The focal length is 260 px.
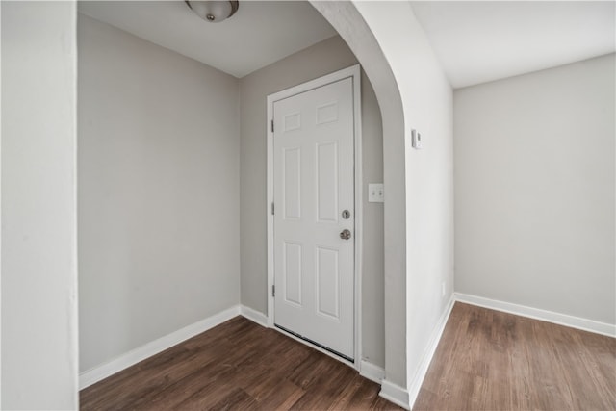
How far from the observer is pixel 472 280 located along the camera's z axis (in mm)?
2857

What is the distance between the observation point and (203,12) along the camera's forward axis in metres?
1.62

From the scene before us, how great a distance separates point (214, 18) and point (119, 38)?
0.73m

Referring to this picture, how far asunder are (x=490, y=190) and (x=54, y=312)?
129 inches

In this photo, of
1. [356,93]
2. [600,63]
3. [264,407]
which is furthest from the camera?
[600,63]

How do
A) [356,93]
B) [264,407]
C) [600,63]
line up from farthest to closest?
1. [600,63]
2. [356,93]
3. [264,407]

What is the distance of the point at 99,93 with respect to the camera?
68.6 inches

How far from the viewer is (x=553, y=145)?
2.41 metres

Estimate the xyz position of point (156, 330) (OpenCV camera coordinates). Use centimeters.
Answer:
(-118, 97, 204)

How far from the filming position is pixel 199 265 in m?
2.33

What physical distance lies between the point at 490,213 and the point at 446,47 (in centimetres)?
169

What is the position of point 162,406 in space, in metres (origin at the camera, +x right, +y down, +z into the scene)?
(-0.84, 1.16, 1.52)

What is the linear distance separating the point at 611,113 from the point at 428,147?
5.51 feet

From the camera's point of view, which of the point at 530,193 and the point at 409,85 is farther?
the point at 530,193

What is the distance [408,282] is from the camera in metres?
1.51

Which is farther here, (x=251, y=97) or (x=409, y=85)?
(x=251, y=97)

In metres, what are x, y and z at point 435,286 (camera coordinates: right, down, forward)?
(1.04, 0.66, 2.15)

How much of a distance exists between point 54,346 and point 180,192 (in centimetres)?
199

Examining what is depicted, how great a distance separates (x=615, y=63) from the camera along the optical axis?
214 cm

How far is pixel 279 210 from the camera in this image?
230cm

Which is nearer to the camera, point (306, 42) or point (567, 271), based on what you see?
point (306, 42)

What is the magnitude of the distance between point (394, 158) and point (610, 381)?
2011 mm

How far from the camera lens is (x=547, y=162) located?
2445mm
